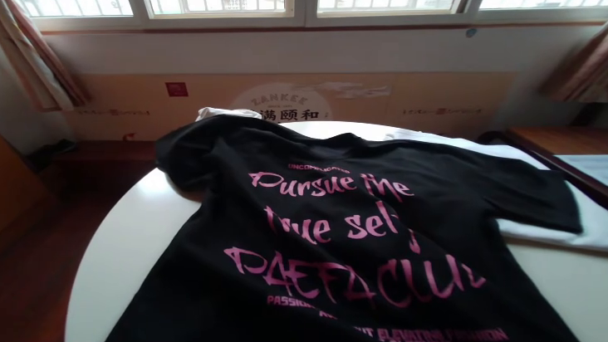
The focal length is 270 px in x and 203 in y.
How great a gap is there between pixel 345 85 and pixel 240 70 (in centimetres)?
55.5

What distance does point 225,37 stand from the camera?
3.648ft

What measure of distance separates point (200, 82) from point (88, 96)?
640 millimetres

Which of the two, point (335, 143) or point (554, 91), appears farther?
point (554, 91)

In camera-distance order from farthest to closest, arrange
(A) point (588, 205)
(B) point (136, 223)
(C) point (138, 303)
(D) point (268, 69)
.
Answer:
(D) point (268, 69) > (A) point (588, 205) > (B) point (136, 223) > (C) point (138, 303)

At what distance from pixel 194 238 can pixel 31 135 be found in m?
1.71

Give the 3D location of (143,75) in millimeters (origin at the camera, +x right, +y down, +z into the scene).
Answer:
(-847, -663, 1225)

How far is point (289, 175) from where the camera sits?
50.5 centimetres

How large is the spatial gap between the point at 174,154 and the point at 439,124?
1496 millimetres

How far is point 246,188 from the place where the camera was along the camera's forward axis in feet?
1.43

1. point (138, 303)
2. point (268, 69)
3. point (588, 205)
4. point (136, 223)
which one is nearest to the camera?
point (138, 303)

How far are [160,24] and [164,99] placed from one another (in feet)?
1.63

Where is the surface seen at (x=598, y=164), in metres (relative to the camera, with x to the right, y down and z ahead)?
(1.045, -0.045, 1.094)

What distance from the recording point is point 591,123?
57.71 inches

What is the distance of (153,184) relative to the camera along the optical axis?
508 mm

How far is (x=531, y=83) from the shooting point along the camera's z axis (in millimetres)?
1316

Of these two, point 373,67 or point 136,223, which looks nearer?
point 136,223

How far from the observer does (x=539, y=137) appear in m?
1.29

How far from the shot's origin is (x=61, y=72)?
1.04 meters

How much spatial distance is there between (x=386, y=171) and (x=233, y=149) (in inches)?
11.52

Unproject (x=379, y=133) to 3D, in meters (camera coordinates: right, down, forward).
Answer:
(0.187, -0.126, 0.683)

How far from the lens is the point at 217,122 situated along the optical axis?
0.53 meters

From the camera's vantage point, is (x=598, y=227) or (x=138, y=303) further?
(x=598, y=227)
